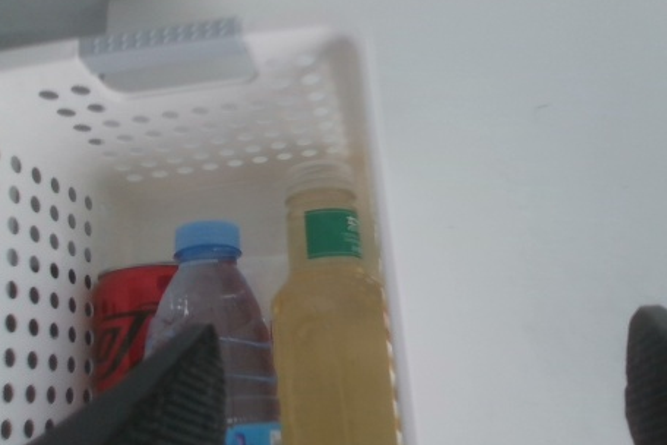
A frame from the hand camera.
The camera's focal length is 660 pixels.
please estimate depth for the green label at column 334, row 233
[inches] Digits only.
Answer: 13.5
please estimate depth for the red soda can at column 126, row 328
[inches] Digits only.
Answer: 13.3
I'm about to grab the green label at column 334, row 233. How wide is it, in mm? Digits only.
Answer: 27
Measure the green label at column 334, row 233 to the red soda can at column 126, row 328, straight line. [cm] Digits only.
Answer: 11.6
